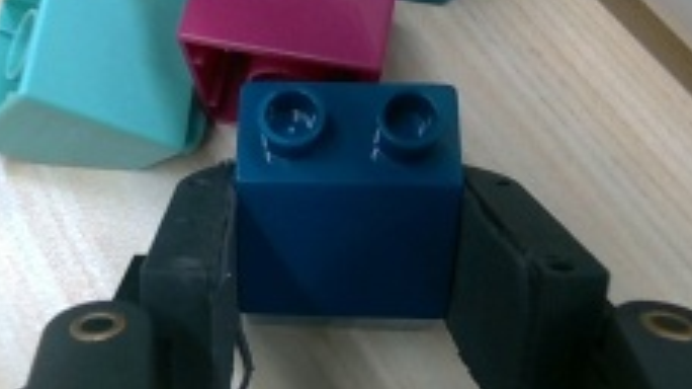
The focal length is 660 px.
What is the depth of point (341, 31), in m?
0.088
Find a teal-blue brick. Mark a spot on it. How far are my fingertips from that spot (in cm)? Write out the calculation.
Where the fingertips would meet: pixel (336, 211), depth ≈ 11.2 cm
Teal-blue brick: pixel (350, 171), depth ≈ 8.1 cm
Ahead = object depth - fingertip depth = 8.1 - 11.2 = -3.1 cm
Right of the fingertips ≈ -0.1 cm
Down from the fingertips ≈ -0.7 cm
Distance = √(ahead² + right² + down²) = √((-3.1)² + (-0.1)² + (-0.7)²) = 3.2 cm
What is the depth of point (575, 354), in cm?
6.9
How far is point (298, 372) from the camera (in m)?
0.113
